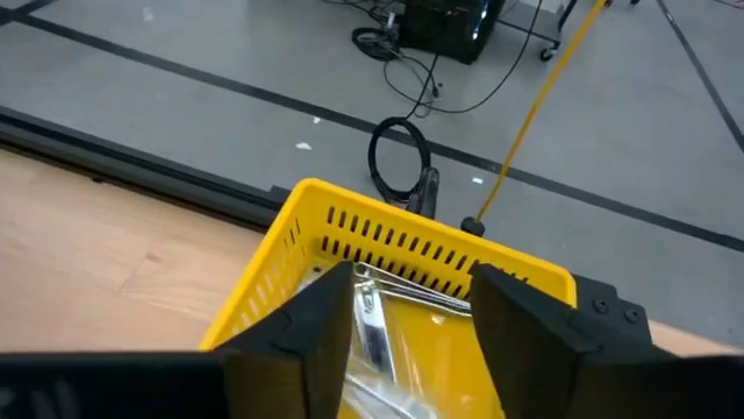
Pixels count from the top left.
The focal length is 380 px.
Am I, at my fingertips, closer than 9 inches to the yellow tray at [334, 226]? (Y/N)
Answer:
Y.
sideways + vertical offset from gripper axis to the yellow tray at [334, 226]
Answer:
1.2 inches to the left and 0.8 inches down.
